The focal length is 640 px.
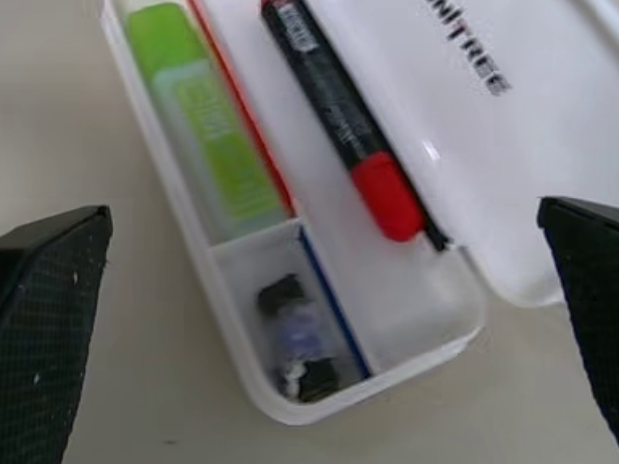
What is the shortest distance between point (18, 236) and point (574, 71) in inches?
7.06

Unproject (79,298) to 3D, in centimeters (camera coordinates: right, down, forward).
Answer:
(-3.2, 0.9, 8.8)

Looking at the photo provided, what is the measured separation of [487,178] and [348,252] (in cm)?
5.9

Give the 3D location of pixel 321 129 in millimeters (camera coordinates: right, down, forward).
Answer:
(5, -44, 271)

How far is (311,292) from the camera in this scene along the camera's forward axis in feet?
0.772

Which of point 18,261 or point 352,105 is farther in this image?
point 352,105

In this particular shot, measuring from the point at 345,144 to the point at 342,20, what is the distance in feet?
0.206

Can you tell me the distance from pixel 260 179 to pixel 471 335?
9.5 cm

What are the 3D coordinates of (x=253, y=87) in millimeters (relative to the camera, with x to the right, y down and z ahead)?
(-24, -63, 273)

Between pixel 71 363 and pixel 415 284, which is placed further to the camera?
pixel 415 284

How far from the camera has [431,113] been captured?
0.835 ft

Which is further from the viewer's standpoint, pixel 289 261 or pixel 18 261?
pixel 289 261

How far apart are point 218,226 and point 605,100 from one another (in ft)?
0.461

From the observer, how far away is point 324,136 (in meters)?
0.269

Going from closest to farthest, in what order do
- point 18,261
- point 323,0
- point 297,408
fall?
1. point 18,261
2. point 297,408
3. point 323,0

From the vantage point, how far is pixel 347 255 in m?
0.245

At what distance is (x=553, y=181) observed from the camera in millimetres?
217

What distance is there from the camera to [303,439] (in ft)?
0.696

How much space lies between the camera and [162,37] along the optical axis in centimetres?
25.5

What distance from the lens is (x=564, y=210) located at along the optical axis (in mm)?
98

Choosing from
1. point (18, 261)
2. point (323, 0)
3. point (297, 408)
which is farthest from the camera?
point (323, 0)

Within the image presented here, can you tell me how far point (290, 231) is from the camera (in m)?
0.243

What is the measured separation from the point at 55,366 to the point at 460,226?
0.198 m
